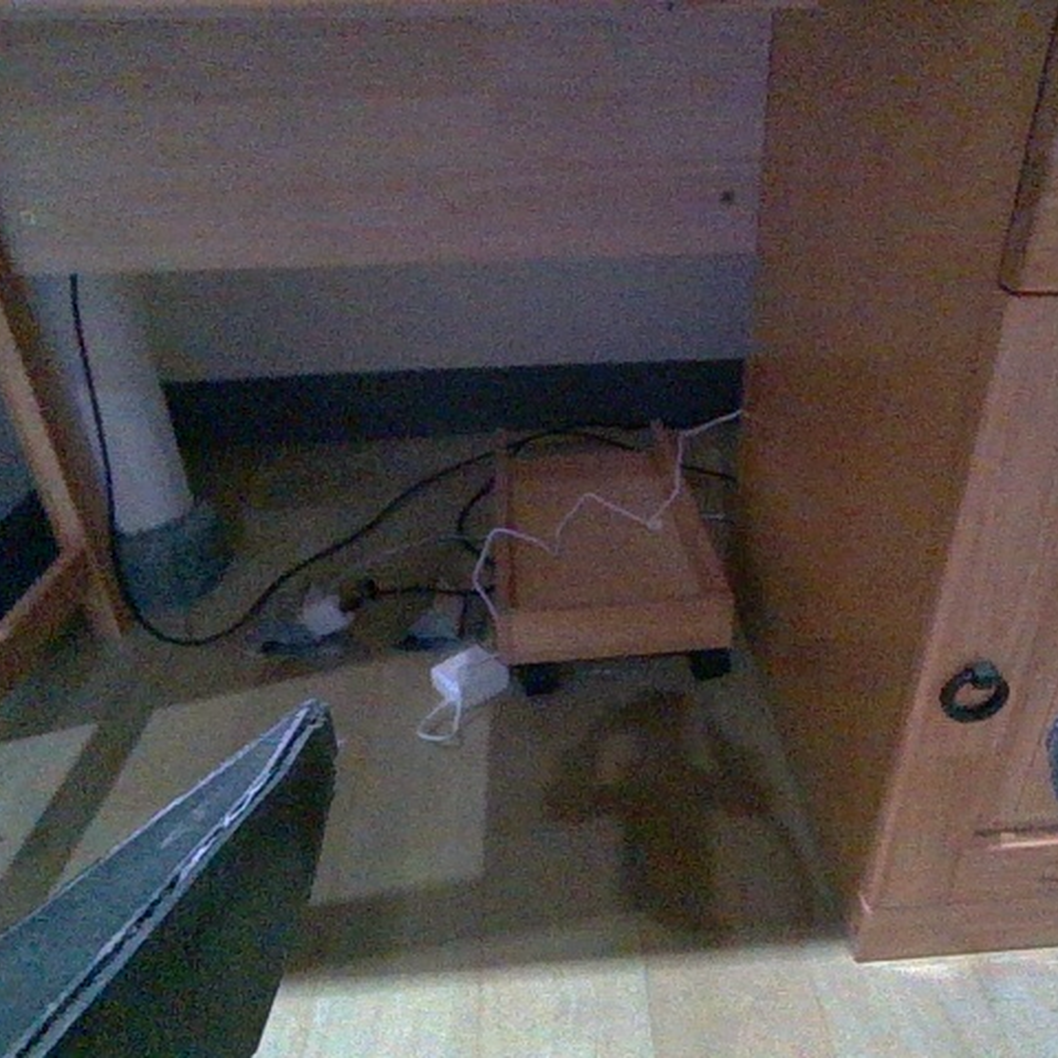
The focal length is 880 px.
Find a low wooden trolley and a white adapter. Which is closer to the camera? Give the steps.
Low wooden trolley: pixel (602, 565), depth ≈ 103.6 cm
White adapter: pixel (463, 673), depth ≈ 91.7 cm
Compare the depths: 91.7 < 103.6
Answer: white adapter
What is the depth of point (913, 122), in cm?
48.0
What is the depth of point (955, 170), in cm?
43.2
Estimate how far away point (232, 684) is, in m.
0.95
